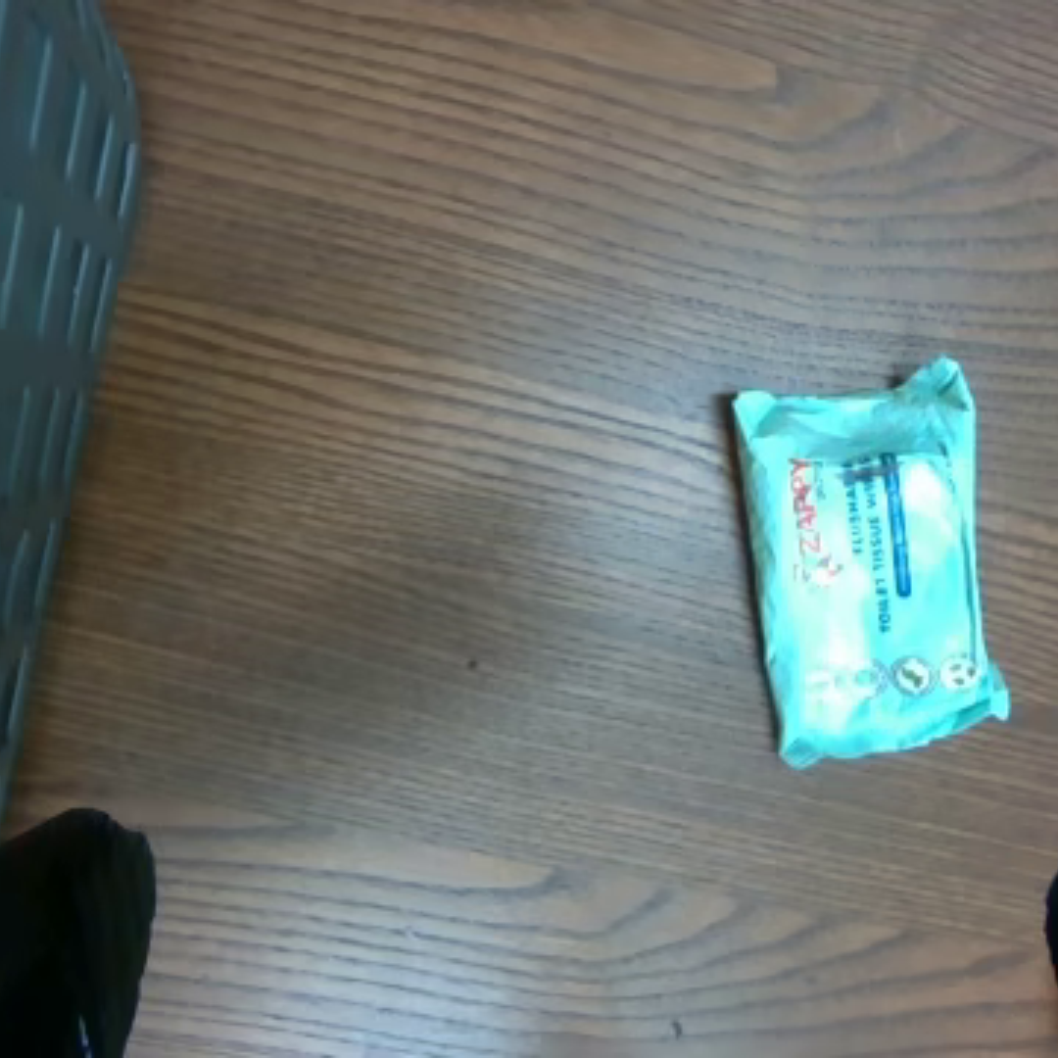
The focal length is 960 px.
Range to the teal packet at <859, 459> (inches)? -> 12.2 in
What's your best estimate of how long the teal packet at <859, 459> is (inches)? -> 4.8 in
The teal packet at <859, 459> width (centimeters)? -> 7.1 cm
